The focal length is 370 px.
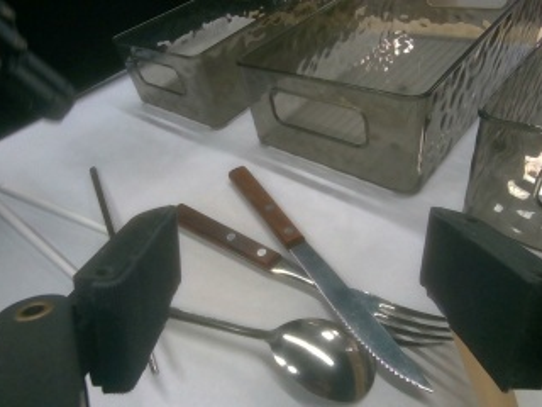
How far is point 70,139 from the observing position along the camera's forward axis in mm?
416

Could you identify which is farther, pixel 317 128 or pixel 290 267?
pixel 317 128

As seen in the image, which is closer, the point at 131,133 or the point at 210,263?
the point at 210,263

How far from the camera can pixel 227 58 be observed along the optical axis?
0.34 metres

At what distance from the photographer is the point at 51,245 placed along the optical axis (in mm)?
291

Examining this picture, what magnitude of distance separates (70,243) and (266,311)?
6.97 inches

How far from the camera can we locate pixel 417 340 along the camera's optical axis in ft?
0.59

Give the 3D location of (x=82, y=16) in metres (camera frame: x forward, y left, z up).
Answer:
(0.677, 0.352, 0.349)

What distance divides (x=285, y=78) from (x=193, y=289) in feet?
0.51

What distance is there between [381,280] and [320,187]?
0.299 ft

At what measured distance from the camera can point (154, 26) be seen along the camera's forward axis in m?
0.43

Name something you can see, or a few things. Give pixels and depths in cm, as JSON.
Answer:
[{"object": "wooden-handled knife", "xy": [307, 255], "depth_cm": 22.5}, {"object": "spoon", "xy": [315, 356], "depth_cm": 18.2}, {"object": "wooden-handled fork", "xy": [248, 246], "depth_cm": 23.7}, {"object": "dark metal chopstick", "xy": [100, 199], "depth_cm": 31.9}]

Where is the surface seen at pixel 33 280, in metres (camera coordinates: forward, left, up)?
(0.267, 0.175, -0.057)

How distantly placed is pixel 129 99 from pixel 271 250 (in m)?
0.34

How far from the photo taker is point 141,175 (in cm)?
33.7

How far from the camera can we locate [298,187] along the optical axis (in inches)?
11.16

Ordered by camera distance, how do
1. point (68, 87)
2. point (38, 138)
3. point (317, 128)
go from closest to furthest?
point (68, 87) < point (317, 128) < point (38, 138)

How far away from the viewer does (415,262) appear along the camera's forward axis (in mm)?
216
